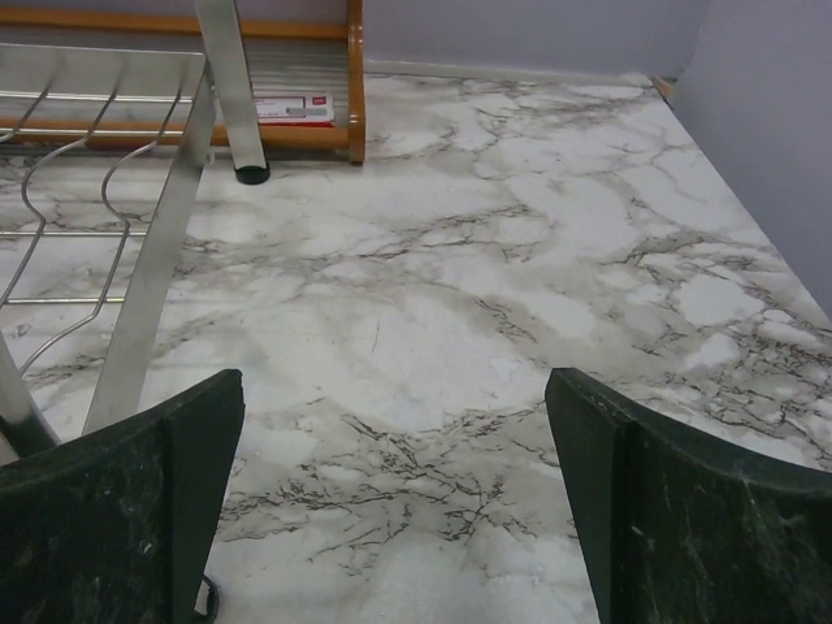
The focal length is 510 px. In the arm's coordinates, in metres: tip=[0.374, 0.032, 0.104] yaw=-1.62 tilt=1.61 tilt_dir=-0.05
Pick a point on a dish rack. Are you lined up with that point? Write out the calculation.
Dish rack: pixel (87, 85)
Spot straight below the gripper: (383, 500)
Gap right in the image ≈ -0.182 m
Gap up in the image ≈ 0.217 m
Image right, in the arm's axes = (cos(yaw), sin(yaw)) = (cos(-1.62), sin(-1.62)) = (-0.049, -0.999)
Image up, in the arm's axes = (-sin(yaw), cos(yaw)) = (0.999, -0.049)
Move = gap right × image right + gap up × image up = -0.182 × (-0.049, -0.999) + 0.217 × (0.999, -0.049) = (0.226, 0.171) m
Target = tip + move = (0.374, 0.032) + (0.226, 0.171) = (0.600, 0.203) m
Distance to move = √(0.226² + 0.171²) = 0.283 m
Lined up (within 0.02 m)? 0.283 ≥ 0.02, so no
